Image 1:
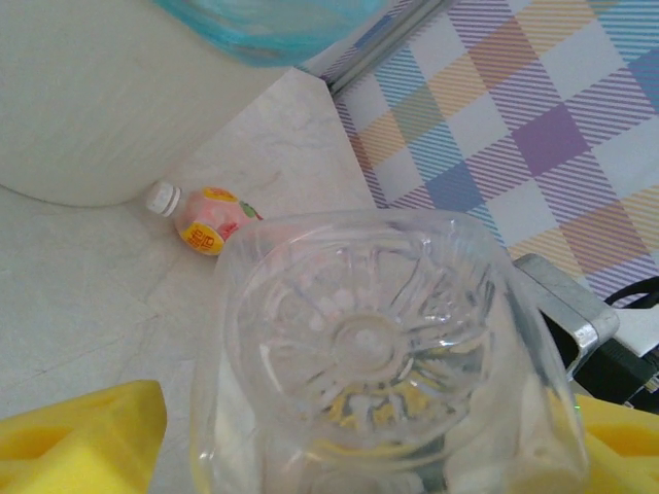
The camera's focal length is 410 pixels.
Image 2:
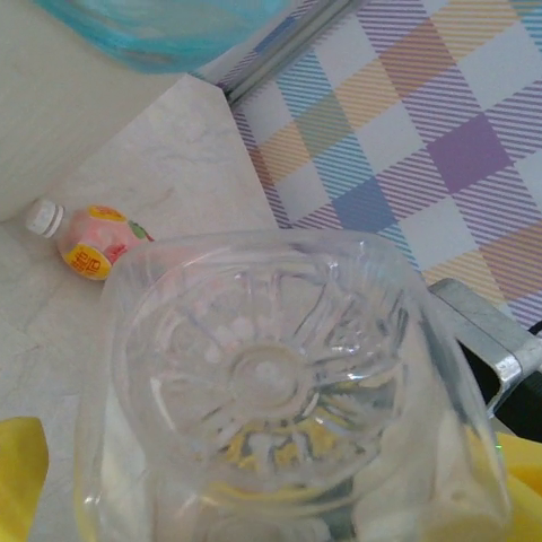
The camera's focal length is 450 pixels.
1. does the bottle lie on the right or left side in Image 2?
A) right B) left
B) left
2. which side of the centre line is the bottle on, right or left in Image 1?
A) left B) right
A) left
